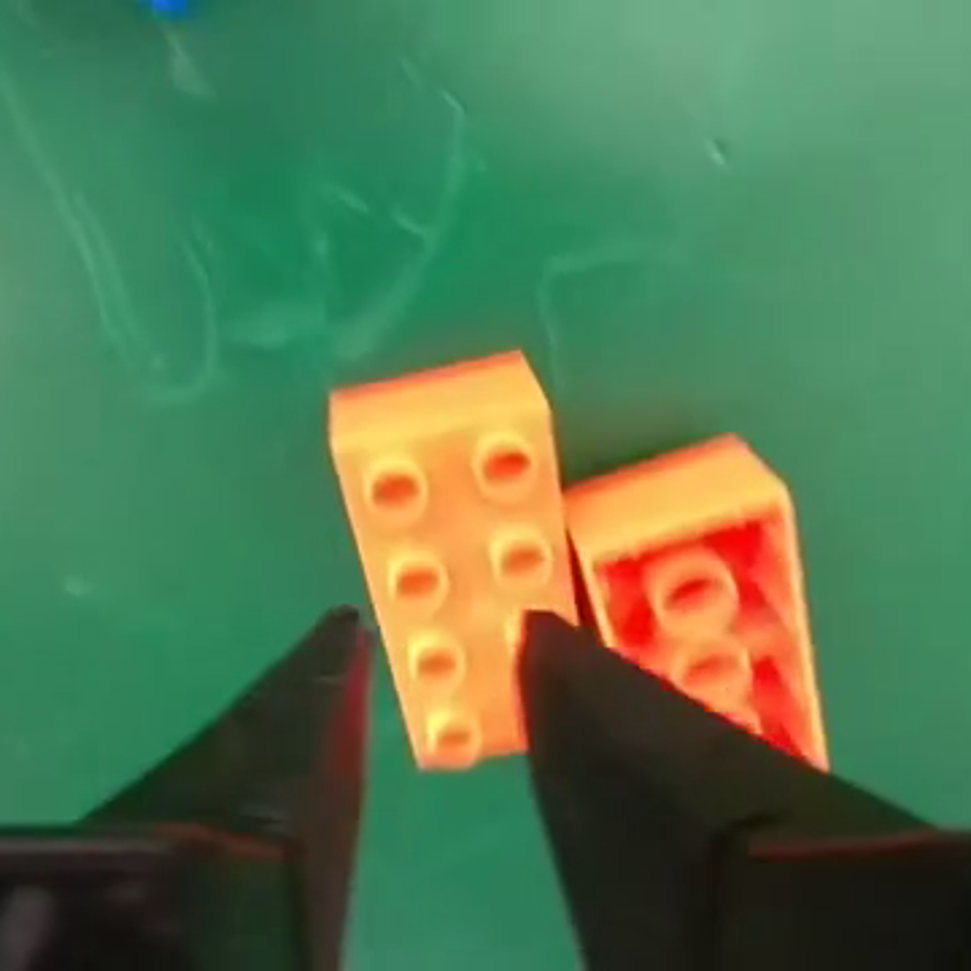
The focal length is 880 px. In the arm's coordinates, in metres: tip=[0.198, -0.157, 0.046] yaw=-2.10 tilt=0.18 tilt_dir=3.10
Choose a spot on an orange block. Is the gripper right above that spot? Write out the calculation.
Orange block: pixel (443, 551)
Spot straight below the gripper: (426, 564)
Offset right in the image ~ 0.003 m
Offset up in the image ~ 0.002 m
Image right, in the arm's axes = (cos(yaw), sin(yaw)) = (cos(-2.10), sin(-2.10)) = (-0.505, -0.863)
Image up, in the arm's axes = (-sin(yaw), cos(yaw)) = (0.863, -0.505)
Move = offset right * image right + offset up * image up = 0.003 * (-0.505, -0.863) + 0.002 * (0.863, -0.505) = (0.000, -0.004) m
Target = tip + move = (0.198, -0.157) + (0.000, -0.004) = (0.198, -0.161) m
Length of the move = sqrt(0.000**2 + (-0.004)**2) = 0.004 m
Lined up (within 0.02 m)? 0.004 < 0.02, so yes
